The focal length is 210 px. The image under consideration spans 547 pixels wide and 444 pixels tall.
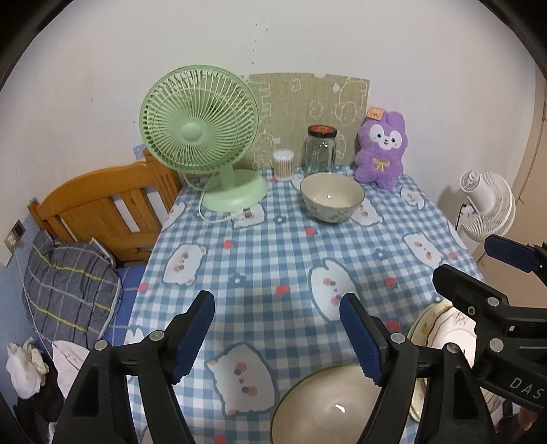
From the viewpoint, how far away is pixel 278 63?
1.226 feet

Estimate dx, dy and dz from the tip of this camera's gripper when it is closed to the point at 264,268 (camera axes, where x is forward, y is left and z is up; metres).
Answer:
(0.222, 0.020, -0.015)

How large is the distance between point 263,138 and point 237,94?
10.42 inches

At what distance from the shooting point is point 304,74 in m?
0.397

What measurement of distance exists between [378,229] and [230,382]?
1.271 feet

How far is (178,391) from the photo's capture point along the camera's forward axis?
0.209 m

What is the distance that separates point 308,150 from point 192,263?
1.197 feet

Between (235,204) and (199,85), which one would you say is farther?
(235,204)

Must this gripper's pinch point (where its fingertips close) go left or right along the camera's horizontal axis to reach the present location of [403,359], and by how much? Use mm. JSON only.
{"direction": "right", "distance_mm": 48}

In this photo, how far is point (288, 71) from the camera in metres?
0.390

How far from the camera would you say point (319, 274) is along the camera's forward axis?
33.7 cm

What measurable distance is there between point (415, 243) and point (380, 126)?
1.008ft

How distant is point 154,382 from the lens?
0.157ft

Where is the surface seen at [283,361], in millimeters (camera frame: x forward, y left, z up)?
(244, -9, -162)

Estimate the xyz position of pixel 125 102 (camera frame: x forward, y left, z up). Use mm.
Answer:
(372, 413, 374)

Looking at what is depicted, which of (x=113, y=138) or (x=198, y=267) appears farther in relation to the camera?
(x=113, y=138)

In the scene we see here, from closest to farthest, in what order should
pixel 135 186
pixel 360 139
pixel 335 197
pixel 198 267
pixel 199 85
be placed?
pixel 199 85, pixel 198 267, pixel 335 197, pixel 360 139, pixel 135 186

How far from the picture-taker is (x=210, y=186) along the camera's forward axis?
19.54 inches

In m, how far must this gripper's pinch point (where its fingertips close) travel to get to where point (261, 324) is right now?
0.179

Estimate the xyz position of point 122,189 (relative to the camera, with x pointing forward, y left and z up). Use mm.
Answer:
(542, 502, 164)

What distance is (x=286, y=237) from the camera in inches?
15.77

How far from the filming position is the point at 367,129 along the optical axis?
460 mm

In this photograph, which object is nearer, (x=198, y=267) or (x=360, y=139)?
(x=198, y=267)

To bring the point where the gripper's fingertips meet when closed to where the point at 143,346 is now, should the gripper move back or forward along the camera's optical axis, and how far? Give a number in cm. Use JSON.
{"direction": "back", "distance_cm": 6.7}

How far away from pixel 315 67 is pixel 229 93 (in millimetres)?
288

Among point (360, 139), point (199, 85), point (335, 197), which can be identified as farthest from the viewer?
point (360, 139)

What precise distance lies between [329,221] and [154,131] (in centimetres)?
36.4
